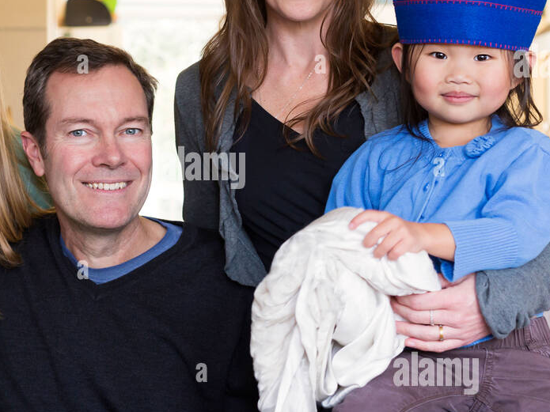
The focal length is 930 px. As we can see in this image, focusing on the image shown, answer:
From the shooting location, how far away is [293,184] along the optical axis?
1.65m

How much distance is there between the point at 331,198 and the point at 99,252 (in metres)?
0.40

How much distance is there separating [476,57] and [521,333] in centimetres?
44

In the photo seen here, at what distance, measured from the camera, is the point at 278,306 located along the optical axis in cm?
132

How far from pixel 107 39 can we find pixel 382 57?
493cm

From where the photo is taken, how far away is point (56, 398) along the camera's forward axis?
141 centimetres

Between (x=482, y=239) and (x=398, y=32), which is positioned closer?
(x=482, y=239)

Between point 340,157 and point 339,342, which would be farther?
point 340,157

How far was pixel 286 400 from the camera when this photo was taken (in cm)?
131

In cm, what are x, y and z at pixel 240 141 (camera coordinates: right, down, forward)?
(-6, -11, 167)

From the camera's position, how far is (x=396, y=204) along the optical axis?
4.94 ft

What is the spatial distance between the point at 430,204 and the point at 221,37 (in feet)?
1.80

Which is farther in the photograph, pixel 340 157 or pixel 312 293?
pixel 340 157

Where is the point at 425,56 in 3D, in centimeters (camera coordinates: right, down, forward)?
(24, -24, 153)

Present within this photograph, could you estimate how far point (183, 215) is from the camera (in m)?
1.77

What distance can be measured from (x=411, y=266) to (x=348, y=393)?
0.20m

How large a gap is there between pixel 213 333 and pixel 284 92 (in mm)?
485

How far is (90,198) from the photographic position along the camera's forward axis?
1.45 meters

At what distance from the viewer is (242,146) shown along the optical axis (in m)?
1.67

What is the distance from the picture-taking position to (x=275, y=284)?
4.31ft

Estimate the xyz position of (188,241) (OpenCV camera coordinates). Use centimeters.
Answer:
(-14, 6, 156)
